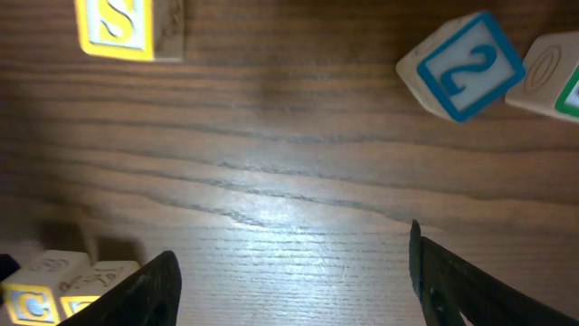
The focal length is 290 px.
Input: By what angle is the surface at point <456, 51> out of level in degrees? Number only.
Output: 0
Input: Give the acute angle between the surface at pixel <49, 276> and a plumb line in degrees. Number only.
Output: 7
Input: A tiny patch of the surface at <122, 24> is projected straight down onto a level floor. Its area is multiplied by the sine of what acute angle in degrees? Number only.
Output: 89
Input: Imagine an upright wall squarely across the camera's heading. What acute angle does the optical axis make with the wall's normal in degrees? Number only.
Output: 70
